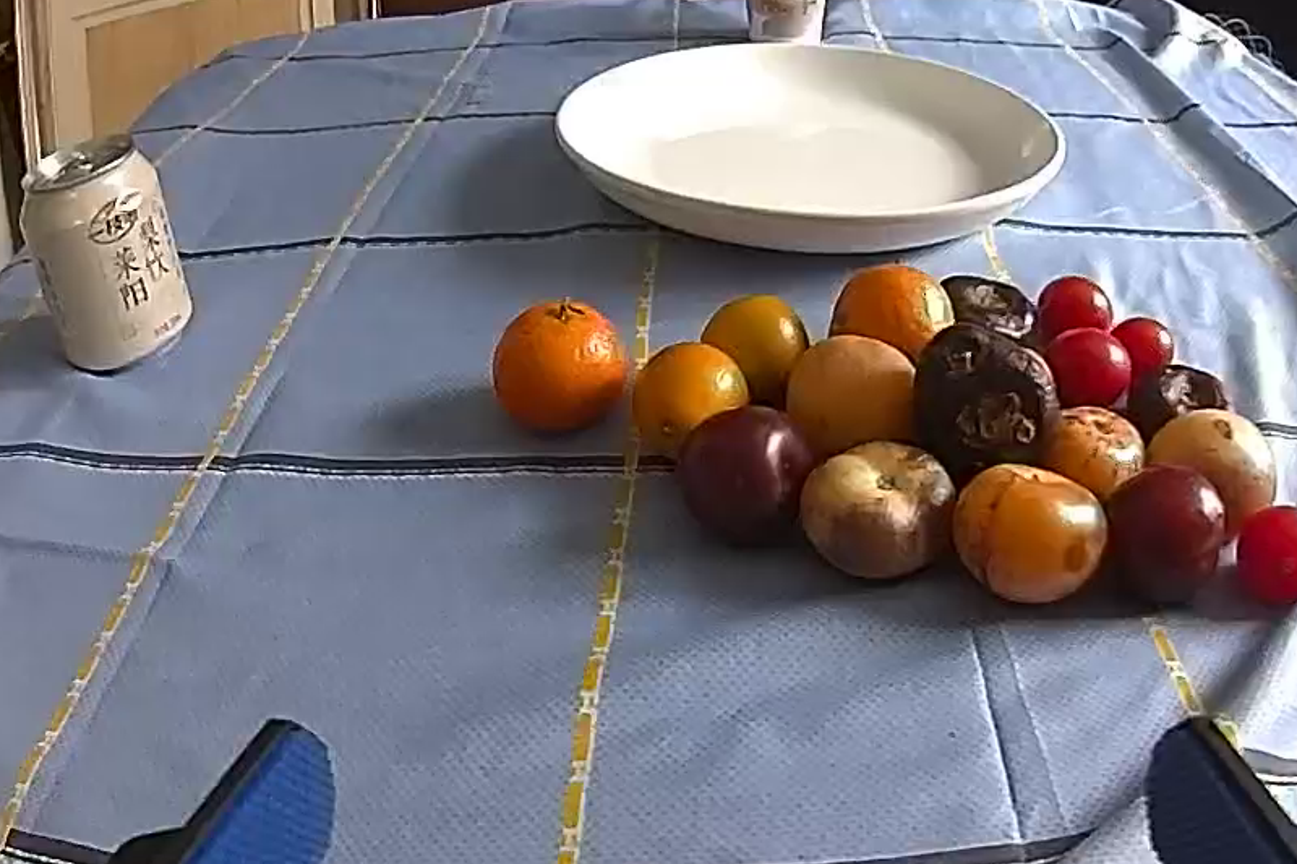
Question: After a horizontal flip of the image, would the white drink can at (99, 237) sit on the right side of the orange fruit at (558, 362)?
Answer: Yes.

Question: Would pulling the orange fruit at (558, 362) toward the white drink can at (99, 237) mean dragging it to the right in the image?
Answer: No.

